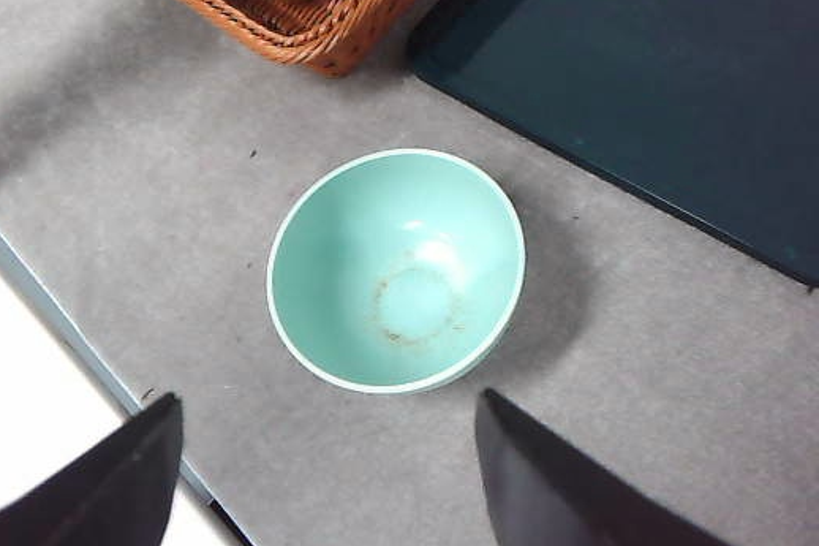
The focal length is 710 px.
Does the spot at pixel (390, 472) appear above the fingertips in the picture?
No.

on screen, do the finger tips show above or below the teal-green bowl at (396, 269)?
The finger tips appear below the teal-green bowl at (396, 269) in the photo.

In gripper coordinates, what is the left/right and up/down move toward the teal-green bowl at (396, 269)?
You'd move 3.7 cm right and 7.9 cm down.

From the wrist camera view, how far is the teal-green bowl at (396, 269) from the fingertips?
Close to 26.1 cm.

